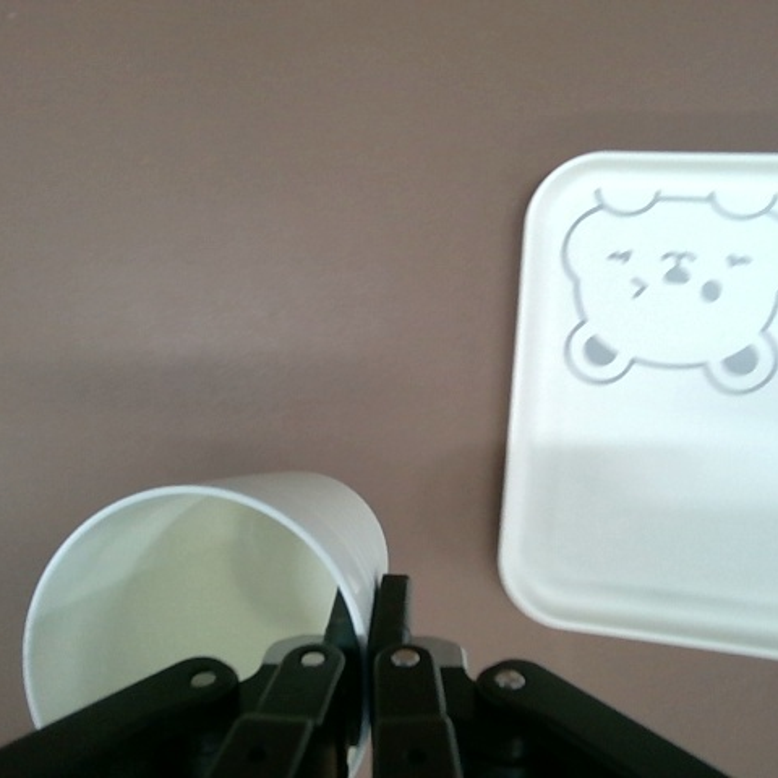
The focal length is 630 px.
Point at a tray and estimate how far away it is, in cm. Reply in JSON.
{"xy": [717, 453], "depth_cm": 28.9}
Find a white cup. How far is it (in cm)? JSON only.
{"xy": [226, 568], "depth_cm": 20.2}
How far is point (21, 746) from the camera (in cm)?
9.3
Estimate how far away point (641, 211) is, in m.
0.29
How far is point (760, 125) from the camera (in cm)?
27.7
